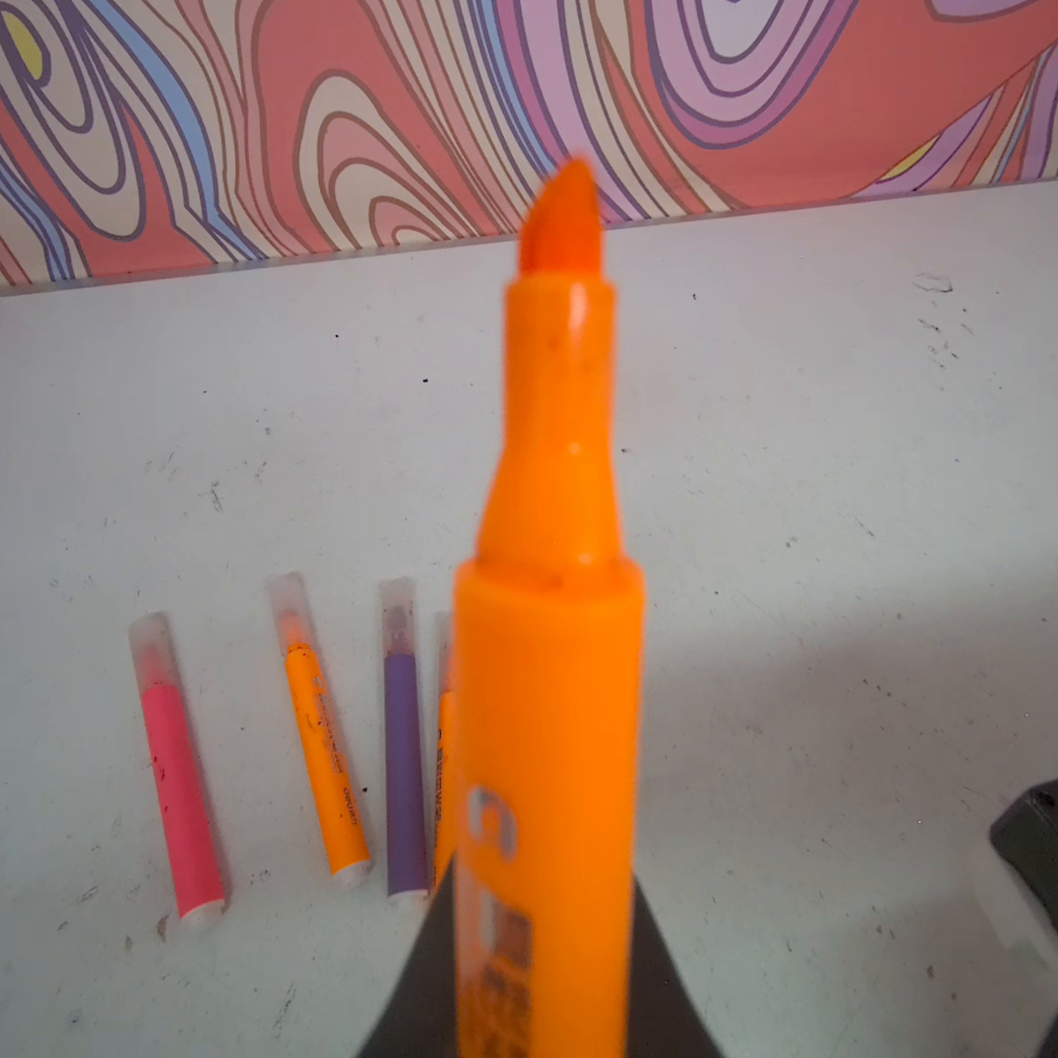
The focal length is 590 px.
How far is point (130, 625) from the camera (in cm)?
29.8
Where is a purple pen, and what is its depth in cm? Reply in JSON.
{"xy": [407, 831], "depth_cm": 24.3}
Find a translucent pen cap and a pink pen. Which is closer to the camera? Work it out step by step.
Translucent pen cap: at (149, 633), depth ~ 29.2 cm
Pink pen: at (196, 875), depth ~ 23.3 cm
Comparison: 23.3 < 29.2
Closer to the camera: pink pen
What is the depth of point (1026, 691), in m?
0.29
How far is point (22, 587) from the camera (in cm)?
31.1
